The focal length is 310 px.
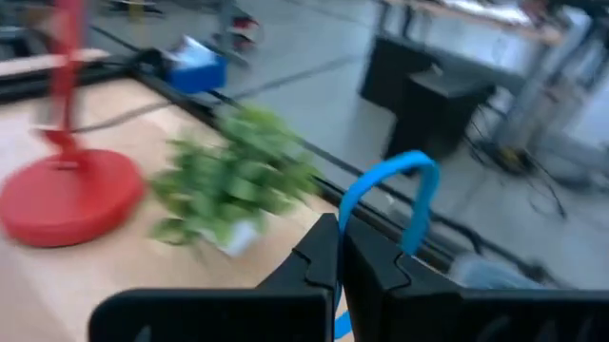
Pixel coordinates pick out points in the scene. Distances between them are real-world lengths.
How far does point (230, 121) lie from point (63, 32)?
0.793 ft

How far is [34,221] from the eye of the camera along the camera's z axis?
12.19 inches

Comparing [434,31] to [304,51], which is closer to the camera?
[434,31]

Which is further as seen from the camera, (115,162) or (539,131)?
(539,131)

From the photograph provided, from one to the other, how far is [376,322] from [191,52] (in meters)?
2.450

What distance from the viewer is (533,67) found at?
204.3cm

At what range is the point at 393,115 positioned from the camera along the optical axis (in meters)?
2.500

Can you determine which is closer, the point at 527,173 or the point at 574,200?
the point at 574,200

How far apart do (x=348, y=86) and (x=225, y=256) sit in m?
2.662

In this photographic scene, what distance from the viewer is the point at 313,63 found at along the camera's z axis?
123.68 inches

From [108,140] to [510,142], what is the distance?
2662 mm

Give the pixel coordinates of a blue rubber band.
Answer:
(400, 176)

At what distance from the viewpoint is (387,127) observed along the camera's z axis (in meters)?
2.324

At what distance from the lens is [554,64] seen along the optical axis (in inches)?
79.86

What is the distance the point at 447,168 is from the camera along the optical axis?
205.7 centimetres

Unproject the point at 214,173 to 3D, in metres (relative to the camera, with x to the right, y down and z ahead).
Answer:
(-0.071, 0.001, 0.241)

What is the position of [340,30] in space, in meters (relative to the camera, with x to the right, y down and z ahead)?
(0.471, -1.950, 4.216)

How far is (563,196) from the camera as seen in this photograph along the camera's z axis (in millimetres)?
2007
